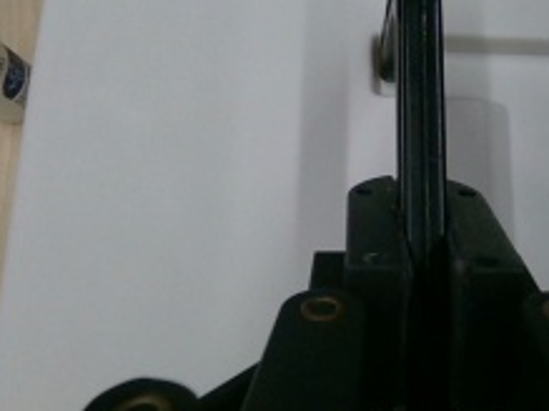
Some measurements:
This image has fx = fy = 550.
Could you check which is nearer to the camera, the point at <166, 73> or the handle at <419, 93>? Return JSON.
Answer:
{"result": "handle at <419, 93>"}
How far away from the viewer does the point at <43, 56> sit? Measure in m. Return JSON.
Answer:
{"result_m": 0.136}
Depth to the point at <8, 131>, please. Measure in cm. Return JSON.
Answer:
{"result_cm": 29.4}
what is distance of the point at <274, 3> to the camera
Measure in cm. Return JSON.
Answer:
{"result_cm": 14.2}
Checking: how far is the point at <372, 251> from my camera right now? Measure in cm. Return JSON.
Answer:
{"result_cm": 8.0}
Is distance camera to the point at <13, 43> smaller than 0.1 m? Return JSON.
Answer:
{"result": false}
